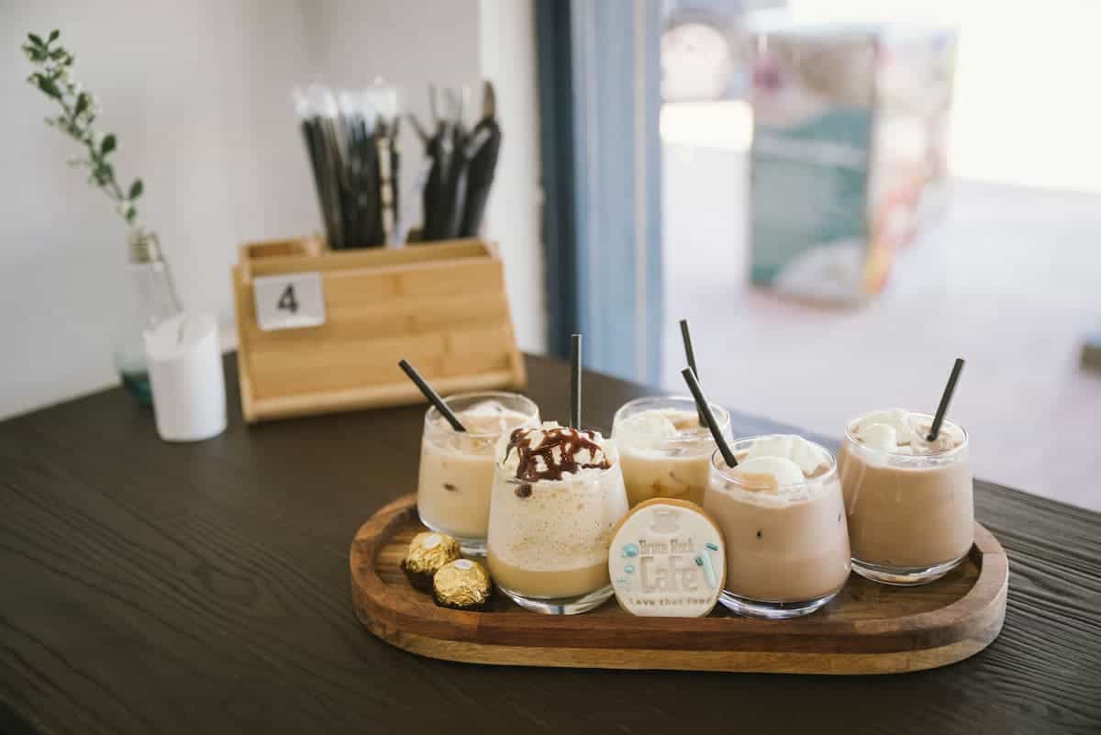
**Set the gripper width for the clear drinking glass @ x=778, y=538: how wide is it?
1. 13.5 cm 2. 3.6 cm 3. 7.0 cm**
3.

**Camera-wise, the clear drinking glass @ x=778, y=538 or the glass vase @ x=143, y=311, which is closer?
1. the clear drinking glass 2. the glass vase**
1.

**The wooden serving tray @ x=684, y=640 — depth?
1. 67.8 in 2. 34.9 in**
2.

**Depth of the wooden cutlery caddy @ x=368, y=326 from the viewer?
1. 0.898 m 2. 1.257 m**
2.

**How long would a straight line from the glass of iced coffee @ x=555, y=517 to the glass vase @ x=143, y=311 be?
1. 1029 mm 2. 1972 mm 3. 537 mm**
3.

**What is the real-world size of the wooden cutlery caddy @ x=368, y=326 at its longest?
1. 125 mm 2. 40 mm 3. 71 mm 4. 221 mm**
4.

